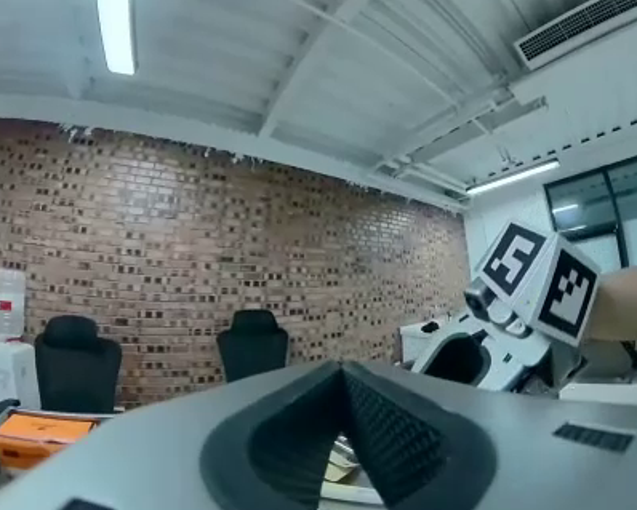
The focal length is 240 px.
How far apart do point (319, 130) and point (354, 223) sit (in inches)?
56.31

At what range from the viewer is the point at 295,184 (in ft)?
10.075

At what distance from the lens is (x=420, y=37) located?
161.3cm

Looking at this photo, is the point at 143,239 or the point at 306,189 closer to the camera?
the point at 143,239

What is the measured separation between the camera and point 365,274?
11.249 ft

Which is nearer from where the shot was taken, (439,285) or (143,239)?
(143,239)

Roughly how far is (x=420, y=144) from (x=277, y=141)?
192.3 cm

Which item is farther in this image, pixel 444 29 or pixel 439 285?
pixel 439 285

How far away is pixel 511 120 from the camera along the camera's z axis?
227.5 centimetres

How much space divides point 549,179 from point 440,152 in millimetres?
3068

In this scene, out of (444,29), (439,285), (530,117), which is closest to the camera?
(444,29)

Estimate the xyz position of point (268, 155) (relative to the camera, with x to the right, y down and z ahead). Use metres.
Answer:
(-0.651, -1.237, 2.889)

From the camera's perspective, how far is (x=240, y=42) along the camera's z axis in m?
1.762

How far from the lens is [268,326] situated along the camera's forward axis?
2.389 m

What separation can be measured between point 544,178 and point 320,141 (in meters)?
4.783

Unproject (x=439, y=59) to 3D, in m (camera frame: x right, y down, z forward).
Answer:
(1.189, -1.997, 1.831)

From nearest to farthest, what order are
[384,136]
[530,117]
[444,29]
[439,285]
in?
[444,29]
[530,117]
[384,136]
[439,285]

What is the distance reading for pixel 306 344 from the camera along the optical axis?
284.9 cm

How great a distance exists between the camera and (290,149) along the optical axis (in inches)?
120.03

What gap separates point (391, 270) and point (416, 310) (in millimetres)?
917

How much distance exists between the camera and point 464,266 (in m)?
4.879

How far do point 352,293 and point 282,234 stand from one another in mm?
1249

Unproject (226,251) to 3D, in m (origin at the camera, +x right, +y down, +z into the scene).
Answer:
(-0.985, -0.028, 2.546)
